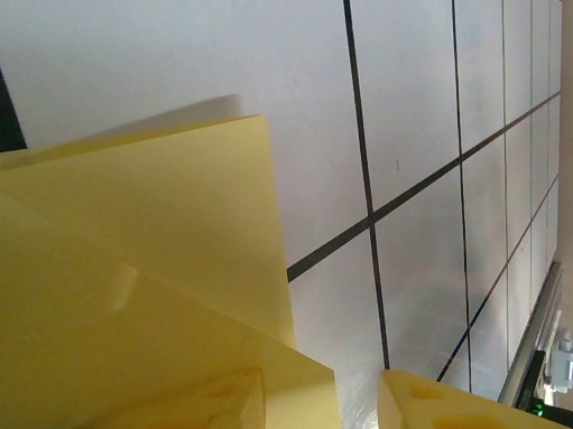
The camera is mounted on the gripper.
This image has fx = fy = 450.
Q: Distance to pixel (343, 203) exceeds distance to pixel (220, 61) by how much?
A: 4.1 cm.
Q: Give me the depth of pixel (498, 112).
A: 28.3 cm.
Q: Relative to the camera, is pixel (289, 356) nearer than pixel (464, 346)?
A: Yes.
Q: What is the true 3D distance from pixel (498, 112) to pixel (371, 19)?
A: 17.7 cm.
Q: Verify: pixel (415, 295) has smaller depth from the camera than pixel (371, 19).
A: No.
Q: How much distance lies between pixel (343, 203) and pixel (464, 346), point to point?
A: 16.0 cm.
